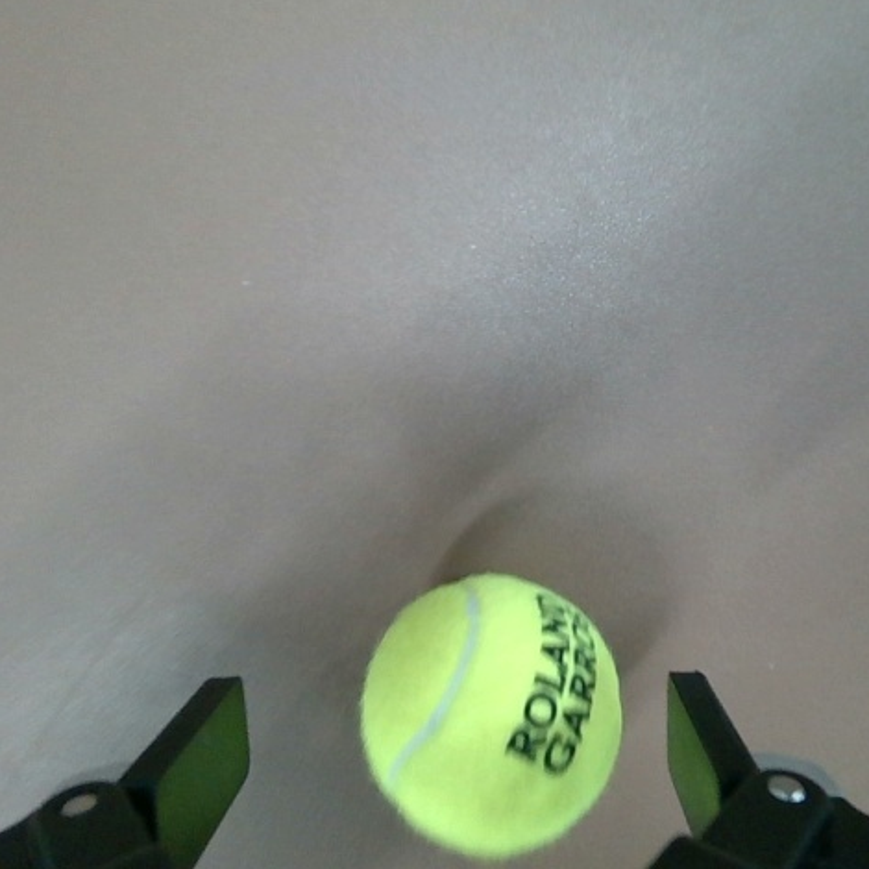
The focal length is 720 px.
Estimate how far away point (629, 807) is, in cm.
23.3
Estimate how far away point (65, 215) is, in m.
0.204
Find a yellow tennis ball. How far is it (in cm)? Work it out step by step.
Position in the image: (490, 697)
Edge pixels: (373, 657), (609, 775)
Size in pixels = sqrt((609 - 373)^2 + (775 - 657)^2) = 264 px
Actual size: about 6.8 cm
Distance from the camera = focal length * actual size / size in pixels = 720 * 6.8 / 264 = 18.5 cm
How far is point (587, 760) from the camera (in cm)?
17.4
